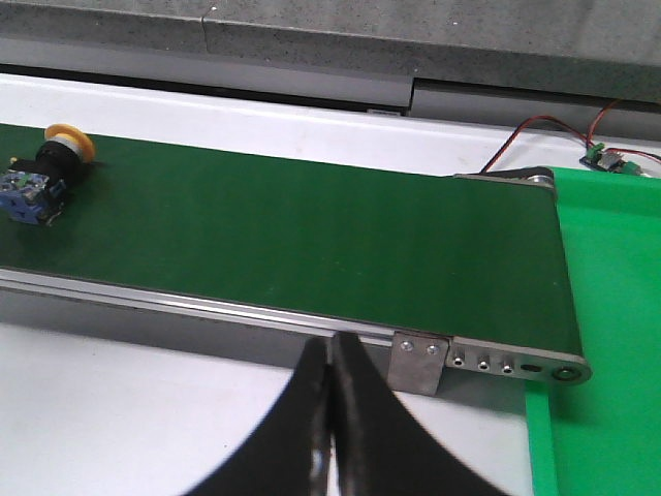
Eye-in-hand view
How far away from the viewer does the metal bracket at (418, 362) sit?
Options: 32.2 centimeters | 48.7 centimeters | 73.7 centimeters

32.2 centimeters

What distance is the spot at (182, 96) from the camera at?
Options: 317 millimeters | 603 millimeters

603 millimeters

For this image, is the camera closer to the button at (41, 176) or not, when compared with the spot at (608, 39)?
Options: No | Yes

Yes

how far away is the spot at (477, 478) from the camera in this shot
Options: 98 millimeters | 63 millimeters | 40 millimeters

63 millimeters

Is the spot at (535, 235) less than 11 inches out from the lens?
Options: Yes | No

No

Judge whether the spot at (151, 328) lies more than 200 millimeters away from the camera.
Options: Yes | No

Yes

